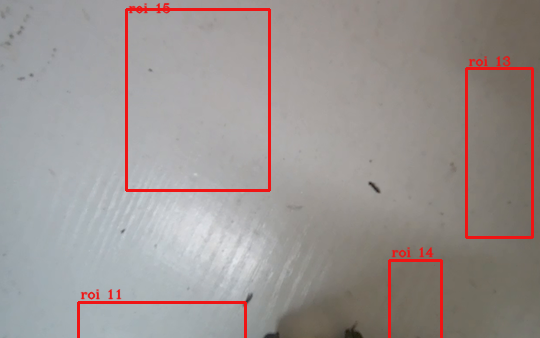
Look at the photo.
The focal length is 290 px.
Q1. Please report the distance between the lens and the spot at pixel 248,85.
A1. That's 9.1 cm.

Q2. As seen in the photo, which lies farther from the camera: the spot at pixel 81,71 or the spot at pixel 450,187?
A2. The spot at pixel 81,71, by depth.

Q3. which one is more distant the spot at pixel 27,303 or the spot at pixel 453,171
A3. The spot at pixel 27,303.

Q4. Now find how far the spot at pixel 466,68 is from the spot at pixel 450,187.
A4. Around 3.2 cm, point to point.

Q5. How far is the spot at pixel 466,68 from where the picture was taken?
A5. Around 7.8 cm.

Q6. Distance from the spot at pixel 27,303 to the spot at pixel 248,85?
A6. 10.6 cm

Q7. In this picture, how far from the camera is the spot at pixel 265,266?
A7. Around 9.6 cm.

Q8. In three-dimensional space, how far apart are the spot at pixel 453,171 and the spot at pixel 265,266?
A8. That's roughly 6.5 cm.

